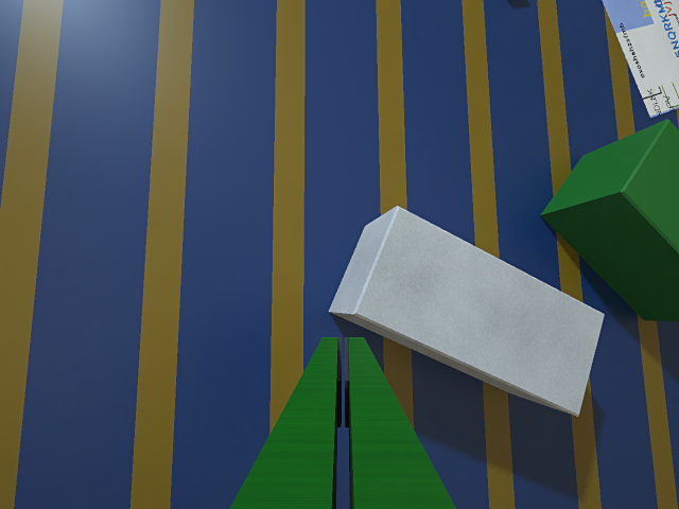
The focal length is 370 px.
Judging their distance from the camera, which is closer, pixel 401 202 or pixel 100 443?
pixel 100 443

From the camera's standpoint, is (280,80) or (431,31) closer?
(280,80)

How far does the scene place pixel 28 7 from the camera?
0.140 meters

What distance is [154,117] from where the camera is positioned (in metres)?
0.146

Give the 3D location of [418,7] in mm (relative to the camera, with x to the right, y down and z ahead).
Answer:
(40, -123, 184)

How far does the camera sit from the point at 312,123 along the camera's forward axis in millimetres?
163

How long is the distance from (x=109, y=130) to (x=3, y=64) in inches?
1.67

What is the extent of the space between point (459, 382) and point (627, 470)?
10.1 cm

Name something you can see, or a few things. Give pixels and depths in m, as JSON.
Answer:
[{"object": "block", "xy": [469, 311], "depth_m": 0.128}, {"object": "box", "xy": [627, 217], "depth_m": 0.153}]

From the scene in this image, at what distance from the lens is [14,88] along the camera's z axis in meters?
0.136

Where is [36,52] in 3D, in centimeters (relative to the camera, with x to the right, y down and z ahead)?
(-11.4, -7.6, 13.9)

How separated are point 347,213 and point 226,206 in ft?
0.167

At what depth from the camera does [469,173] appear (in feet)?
0.588

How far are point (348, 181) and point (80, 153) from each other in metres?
0.105

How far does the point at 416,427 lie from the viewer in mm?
157

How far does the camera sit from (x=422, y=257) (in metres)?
0.126

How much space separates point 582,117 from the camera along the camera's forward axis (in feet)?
0.662

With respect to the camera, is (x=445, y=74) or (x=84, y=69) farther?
(x=445, y=74)
